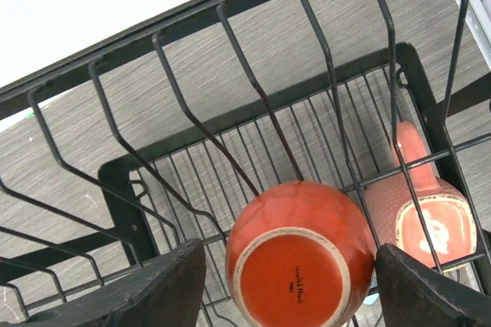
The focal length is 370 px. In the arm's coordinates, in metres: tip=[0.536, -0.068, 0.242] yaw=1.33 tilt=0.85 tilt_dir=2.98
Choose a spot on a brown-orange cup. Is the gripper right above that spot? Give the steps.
Brown-orange cup: pixel (299, 242)
Spot straight below the gripper: (289, 249)
Gap right in the image: about 0.007 m
Gap up in the image: about 0.007 m
Image right, in the arm's axes = (cos(yaw), sin(yaw)) = (cos(1.33), sin(1.33)) = (0.238, 0.971)
Image up, in the arm's axes = (-sin(yaw), cos(yaw)) = (-0.971, 0.238)
Move = gap right * image right + gap up * image up = 0.007 * (0.238, 0.971) + 0.007 * (-0.971, 0.238) = (-0.005, 0.008) m
Target = tip + move = (0.536, -0.068) + (-0.005, 0.008) = (0.531, -0.060) m
Length of the move = sqrt((-0.005)^2 + 0.008^2) = 0.009 m
Lined up (within 0.02 m)? 0.009 < 0.02, so yes
